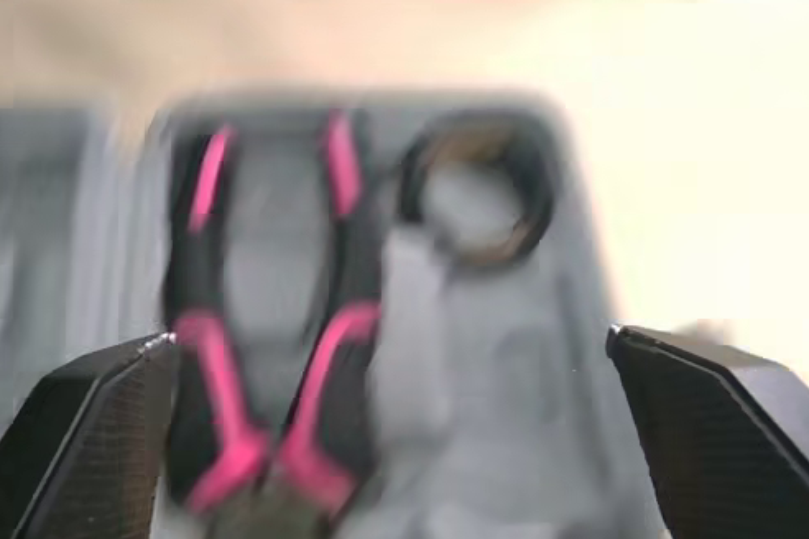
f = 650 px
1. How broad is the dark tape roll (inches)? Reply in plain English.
A grasp on the dark tape roll requires a jaw opening of about 1.8 in.
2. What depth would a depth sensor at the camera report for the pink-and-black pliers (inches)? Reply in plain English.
The pink-and-black pliers lies at roughly 5.9 in from the camera.
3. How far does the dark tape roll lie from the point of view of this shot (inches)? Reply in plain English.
The z-distance from the camera to the dark tape roll is 7.9 in.
